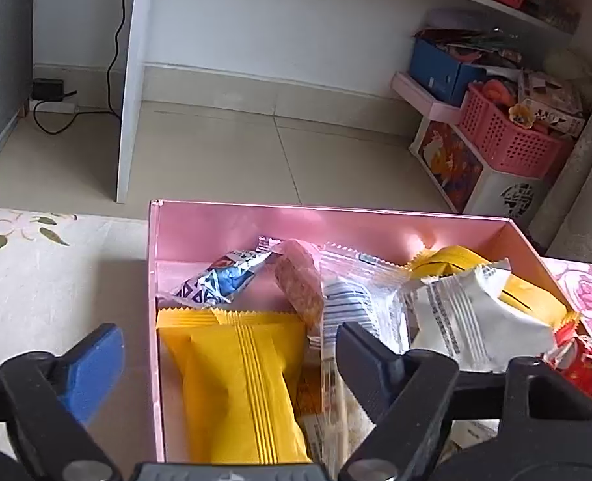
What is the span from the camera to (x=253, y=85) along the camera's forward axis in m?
1.110

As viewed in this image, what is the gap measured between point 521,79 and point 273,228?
827mm

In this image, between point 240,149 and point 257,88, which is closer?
point 240,149

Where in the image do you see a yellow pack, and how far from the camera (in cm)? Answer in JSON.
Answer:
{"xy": [239, 388], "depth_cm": 17.9}

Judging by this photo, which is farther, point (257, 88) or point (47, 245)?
point (257, 88)

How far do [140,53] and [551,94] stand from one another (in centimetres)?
76.7

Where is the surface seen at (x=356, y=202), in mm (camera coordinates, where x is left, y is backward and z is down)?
(-124, -986, -76)

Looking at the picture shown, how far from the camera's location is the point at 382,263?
0.699ft

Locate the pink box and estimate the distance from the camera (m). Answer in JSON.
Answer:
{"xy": [233, 224], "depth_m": 0.270}

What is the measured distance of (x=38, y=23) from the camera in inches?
33.04

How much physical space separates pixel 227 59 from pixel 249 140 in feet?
0.676

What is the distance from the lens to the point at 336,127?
1.213m

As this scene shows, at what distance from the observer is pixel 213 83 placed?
1.084 m

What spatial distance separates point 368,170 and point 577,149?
47.7 cm

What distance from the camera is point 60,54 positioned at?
35.61 inches

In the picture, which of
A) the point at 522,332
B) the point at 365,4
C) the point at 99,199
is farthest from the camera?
the point at 365,4

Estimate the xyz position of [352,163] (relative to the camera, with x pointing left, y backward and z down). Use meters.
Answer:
(-0.132, -1.097, -0.174)

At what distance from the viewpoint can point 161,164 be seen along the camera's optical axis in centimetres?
90.3

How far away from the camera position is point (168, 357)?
21.1 centimetres
